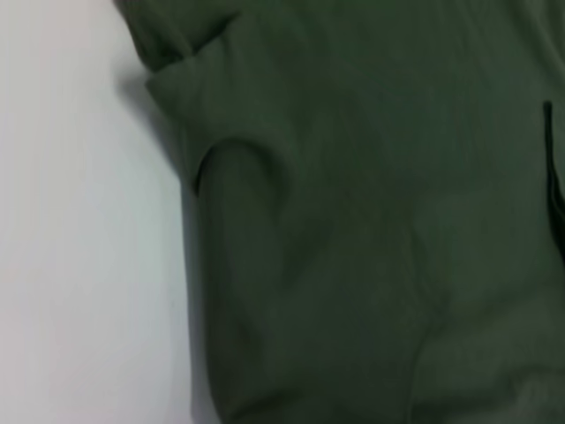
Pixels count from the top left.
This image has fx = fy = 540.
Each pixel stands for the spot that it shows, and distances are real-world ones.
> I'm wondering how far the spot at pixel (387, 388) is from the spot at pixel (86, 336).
0.150 metres.
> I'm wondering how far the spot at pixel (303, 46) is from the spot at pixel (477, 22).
0.206 metres.
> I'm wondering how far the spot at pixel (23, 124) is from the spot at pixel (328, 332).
0.147 metres.
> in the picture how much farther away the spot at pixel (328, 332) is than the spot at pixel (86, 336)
0.065 metres.
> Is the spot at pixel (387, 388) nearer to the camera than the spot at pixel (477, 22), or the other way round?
The spot at pixel (387, 388).
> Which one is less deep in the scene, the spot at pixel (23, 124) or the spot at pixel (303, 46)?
The spot at pixel (23, 124).
